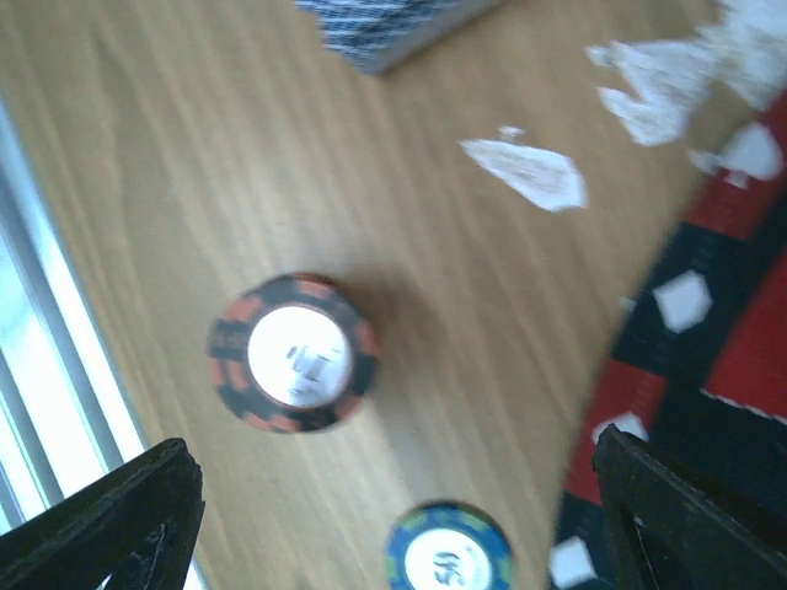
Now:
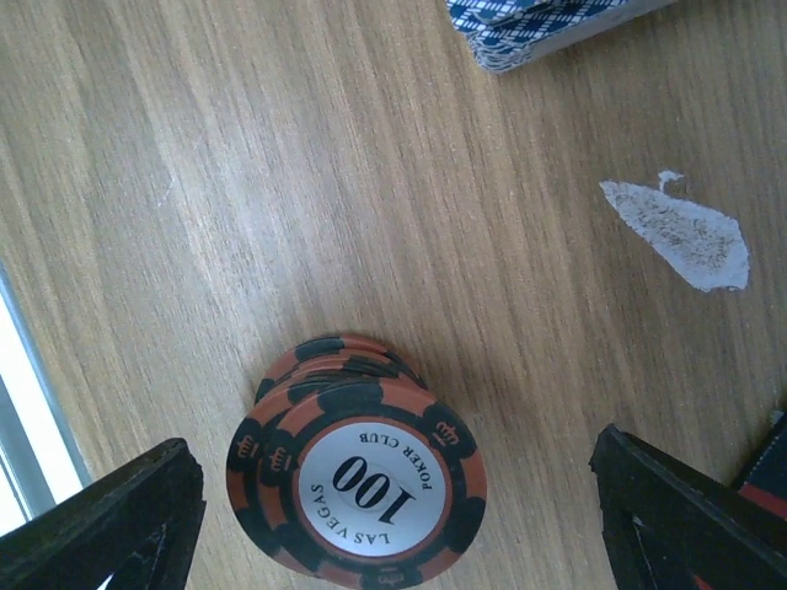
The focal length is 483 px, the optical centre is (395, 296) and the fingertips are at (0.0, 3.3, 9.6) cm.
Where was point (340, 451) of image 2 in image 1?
[275, 330]
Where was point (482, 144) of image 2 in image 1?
[376, 128]
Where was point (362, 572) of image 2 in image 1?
[298, 417]
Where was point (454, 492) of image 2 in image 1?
[354, 353]
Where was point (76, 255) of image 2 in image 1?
[116, 242]
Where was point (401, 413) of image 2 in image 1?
[314, 300]
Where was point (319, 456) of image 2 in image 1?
[261, 334]
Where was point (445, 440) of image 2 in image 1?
[345, 317]
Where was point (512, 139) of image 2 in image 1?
[396, 121]
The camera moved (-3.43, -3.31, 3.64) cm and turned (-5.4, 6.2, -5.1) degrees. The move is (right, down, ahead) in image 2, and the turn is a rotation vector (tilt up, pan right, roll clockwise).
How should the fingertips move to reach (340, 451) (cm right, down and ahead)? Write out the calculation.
In image 1: (275, 330)
Lens distortion: small
With the camera's turn undone = (275, 330) rotated by (5.4, -6.2, 5.1) degrees = (217, 271)
Disparity in y = 271 - 451 = -180 px
Pixels from centre = 271 - 296 = -25 px
Depth = (focal length × move down - pixels from centre × move ahead) / disparity = (483 × (-3.31) - (-25) × 3.64) / (-180) = (-1598.73 - (-91)) / (-180) = -1507.73 / (-180) = 8.4 cm
Right of the camera = (x - centre x) × depth / focal length = (340 - 395) × 8.4 / 483 = -1.0 cm
Down from the camera = (y - centre y) × depth / focal length = (451 - 296) × 8.4 / 483 = 2.7 cm
From the fingertips = (right, down, depth) - fingertips = (-1.0, 2.7, 8.4) - (0.0, 3.3, 9.6) = (-1.0, -0.6, -1.2) cm
Would the fingertips close on that exact spot? maybe
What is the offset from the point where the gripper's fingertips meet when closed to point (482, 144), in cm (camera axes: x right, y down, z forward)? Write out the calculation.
In image 1: (376, 128)
Lens distortion: small
With the camera's turn undone = (376, 128) rotated by (5.4, -6.2, 5.1) degrees = (339, 70)
Disparity in x = 339 - 482 = -143 px
Pixels from centre = 339 - 395 = -56 px
Depth = (focal length × move right - pixels from centre × move ahead) / disparity = (483 × (-3.43) - (-56) × 3.64) / (-143) = (-1656.69 - (-203.84)) / (-143) = -1452.85 / (-143) = 10.2 cm
Right of the camera = (x - centre x) × depth / focal length = (482 - 395) × 10.2 / 483 = 1.8 cm
Down from the camera = (y - centre y) × depth / focal length = (144 - 296) × 10.2 / 483 = -3.2 cm
From the fingertips = (right, down, depth) - fingertips = (1.8, -3.2, 10.2) - (0.0, 3.3, 9.6) = (1.8, -6.5, 0.6) cm
Would the fingertips close on that exact spot? no
